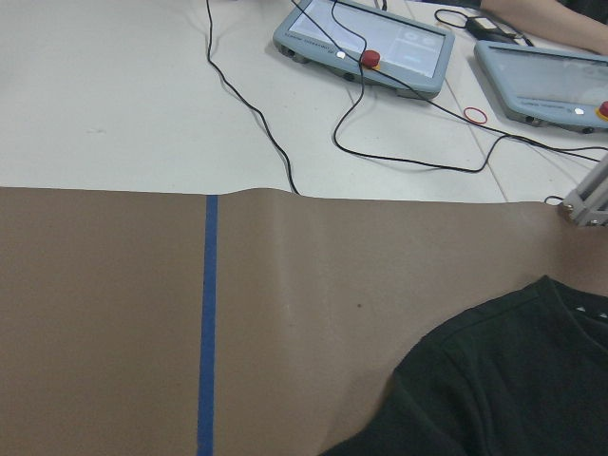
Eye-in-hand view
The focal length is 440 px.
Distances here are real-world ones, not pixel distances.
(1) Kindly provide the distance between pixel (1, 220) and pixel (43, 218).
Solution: 2.9 centimeters
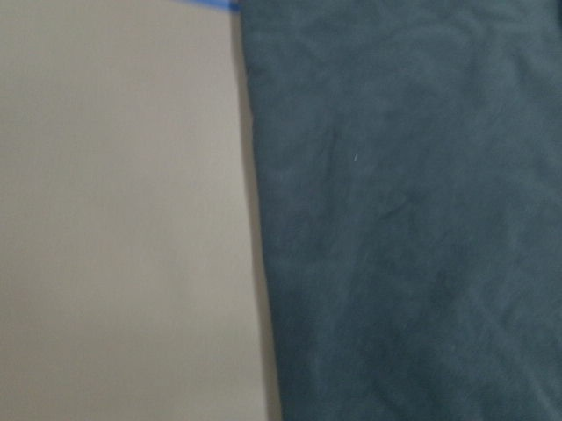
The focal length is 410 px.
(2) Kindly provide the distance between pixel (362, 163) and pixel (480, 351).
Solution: 12.2 centimeters
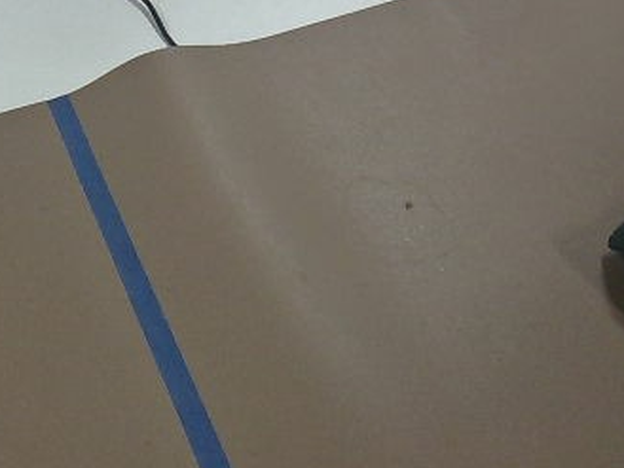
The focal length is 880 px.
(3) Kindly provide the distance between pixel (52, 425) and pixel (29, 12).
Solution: 35.7 centimeters
